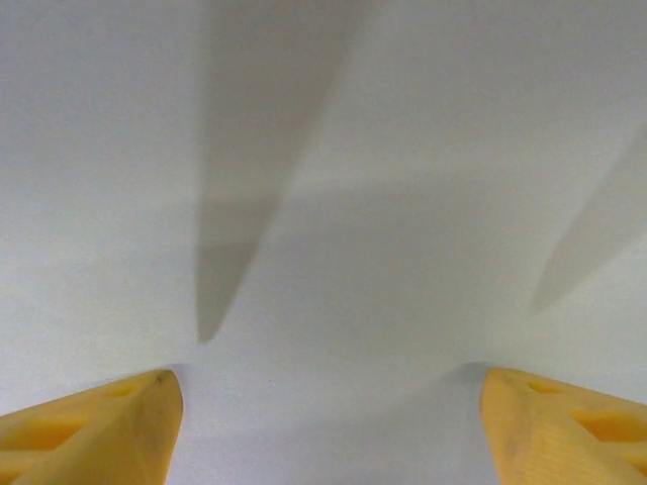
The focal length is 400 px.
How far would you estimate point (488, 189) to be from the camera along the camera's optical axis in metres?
0.083

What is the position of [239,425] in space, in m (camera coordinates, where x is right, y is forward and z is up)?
(-0.023, 0.107, -0.050)

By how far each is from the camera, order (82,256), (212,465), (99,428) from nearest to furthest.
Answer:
(99,428)
(82,256)
(212,465)

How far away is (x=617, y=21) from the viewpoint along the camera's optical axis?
72 millimetres

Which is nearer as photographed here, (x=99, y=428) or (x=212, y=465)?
(x=99, y=428)

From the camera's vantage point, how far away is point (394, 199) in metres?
0.084

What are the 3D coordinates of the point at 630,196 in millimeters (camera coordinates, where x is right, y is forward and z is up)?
(66, 84, 10)

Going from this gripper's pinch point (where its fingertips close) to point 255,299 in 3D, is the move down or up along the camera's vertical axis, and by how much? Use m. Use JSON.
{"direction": "up", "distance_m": 0.021}

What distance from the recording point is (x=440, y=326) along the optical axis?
0.096 meters

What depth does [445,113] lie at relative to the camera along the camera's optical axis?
0.078 meters

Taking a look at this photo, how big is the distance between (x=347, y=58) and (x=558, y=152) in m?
0.047

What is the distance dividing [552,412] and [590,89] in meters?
0.061

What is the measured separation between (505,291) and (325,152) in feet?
0.175

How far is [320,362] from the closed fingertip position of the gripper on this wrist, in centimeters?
0.8

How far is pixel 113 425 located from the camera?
0.067 metres

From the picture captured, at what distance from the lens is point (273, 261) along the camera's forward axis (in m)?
0.089

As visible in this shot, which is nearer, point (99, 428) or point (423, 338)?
point (99, 428)

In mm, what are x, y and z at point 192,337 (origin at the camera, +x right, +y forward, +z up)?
(-32, 96, -23)

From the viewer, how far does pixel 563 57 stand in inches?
2.91

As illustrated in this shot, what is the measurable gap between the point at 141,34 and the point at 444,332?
9.0 cm

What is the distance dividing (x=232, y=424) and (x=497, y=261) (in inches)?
3.16

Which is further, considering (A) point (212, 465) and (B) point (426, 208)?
(A) point (212, 465)

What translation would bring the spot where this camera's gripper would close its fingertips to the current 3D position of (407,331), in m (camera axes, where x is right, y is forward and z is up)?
(0.019, 0.003, 0.013)

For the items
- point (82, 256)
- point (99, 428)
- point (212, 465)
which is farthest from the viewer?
point (212, 465)

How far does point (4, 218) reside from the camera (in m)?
0.084

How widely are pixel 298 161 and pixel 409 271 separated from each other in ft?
0.115

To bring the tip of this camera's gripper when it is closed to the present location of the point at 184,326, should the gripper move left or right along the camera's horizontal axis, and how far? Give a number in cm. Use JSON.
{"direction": "left", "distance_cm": 3.5}
